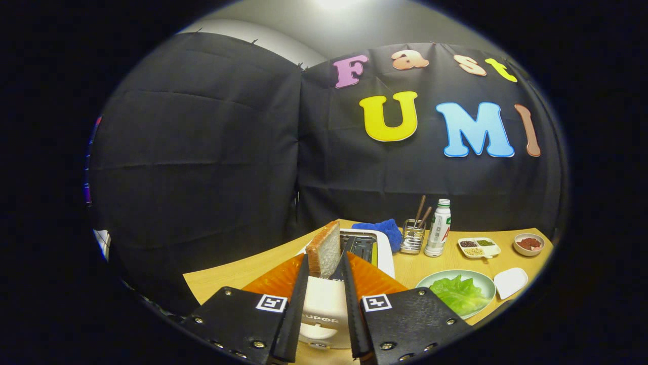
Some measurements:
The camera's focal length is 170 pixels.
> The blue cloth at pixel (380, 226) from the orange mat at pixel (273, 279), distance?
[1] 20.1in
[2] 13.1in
1
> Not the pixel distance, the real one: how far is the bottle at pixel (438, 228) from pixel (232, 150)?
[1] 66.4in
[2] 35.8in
2
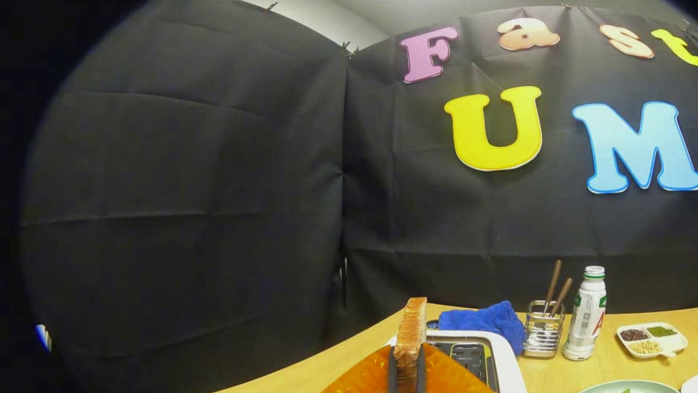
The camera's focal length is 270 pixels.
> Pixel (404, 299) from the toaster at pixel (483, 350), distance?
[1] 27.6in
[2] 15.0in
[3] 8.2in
1
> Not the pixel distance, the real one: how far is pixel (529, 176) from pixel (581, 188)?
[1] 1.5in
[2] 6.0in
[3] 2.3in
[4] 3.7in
2
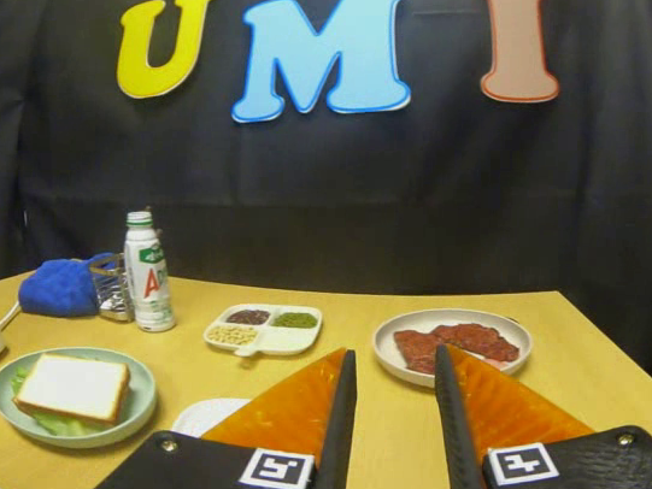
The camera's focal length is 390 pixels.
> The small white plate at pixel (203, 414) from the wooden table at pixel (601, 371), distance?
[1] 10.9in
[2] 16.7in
2
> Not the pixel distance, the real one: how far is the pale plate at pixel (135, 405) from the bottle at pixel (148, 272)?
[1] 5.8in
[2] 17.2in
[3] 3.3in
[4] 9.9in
4
